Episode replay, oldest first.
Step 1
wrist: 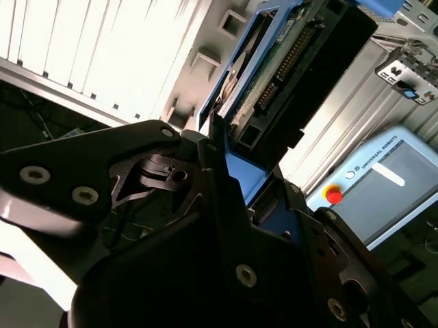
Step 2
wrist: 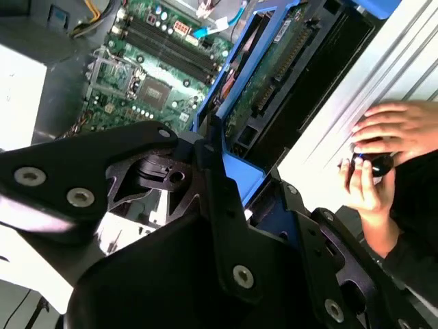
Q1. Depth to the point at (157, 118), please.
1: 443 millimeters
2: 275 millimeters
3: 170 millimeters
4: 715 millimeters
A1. 1

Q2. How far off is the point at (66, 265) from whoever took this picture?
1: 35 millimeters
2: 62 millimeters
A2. 2

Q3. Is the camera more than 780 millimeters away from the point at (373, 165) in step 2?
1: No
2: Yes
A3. 1

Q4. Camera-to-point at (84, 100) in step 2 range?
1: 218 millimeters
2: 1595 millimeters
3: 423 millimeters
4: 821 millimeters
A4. 3

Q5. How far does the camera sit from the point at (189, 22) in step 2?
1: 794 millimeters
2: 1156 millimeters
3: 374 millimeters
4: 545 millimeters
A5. 3

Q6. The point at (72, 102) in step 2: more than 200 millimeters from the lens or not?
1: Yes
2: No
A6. 1

